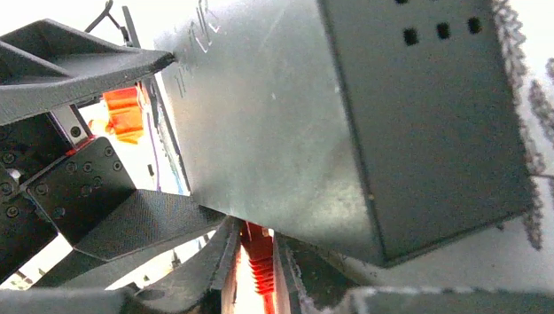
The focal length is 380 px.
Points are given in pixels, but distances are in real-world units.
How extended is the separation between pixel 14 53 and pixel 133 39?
1.433ft

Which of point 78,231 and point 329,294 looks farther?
point 78,231

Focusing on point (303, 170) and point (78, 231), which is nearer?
point (303, 170)

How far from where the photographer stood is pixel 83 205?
20.0 centimetres

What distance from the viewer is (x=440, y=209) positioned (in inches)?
1.92

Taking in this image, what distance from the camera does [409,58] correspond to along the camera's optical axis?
49mm

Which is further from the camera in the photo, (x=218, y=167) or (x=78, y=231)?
(x=78, y=231)

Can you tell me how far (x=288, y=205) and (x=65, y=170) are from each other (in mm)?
162

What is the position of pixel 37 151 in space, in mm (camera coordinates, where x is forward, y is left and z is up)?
(193, 124, 3)

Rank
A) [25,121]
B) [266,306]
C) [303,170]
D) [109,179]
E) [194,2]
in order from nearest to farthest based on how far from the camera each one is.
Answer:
1. [303,170]
2. [194,2]
3. [266,306]
4. [25,121]
5. [109,179]

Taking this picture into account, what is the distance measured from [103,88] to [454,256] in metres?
0.125

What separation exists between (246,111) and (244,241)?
0.077 metres

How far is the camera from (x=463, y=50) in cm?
5.1

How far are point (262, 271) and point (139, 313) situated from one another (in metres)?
0.114

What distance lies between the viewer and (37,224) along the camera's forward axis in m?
0.192

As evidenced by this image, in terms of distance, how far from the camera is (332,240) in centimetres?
5.9

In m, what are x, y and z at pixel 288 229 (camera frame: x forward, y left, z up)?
(0.076, -0.002, -0.014)

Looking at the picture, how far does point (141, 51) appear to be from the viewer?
0.146 metres

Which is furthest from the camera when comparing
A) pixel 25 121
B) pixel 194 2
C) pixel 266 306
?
pixel 25 121

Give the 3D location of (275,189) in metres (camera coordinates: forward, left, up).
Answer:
(0.077, 0.000, -0.007)

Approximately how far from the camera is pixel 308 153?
5.8 cm

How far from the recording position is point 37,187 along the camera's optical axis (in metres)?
0.179

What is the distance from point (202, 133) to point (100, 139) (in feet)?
0.339
